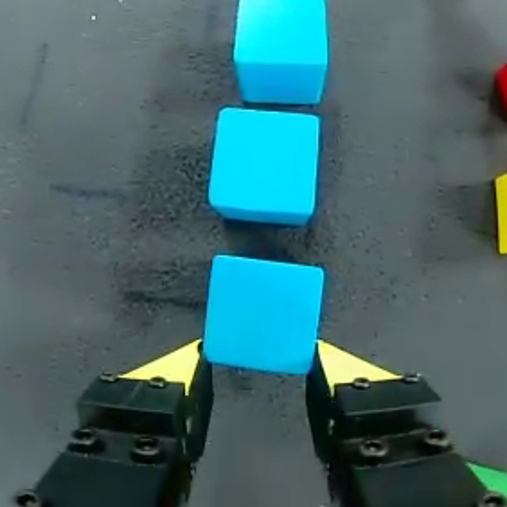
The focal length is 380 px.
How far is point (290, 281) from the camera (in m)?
0.096
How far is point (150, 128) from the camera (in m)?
0.145
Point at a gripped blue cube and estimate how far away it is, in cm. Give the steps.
Position in the image: (263, 311)
Endpoints: (207, 308), (318, 322)
Size in the image = sqrt((318 - 207)^2 + (322 - 308)^2) = 112 px
Physical size: about 2.9 cm
Distance from the camera = focal length * physical size / size in the image = 380 * 2.9 / 112 = 9.8 cm
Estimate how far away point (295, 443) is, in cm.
12.1
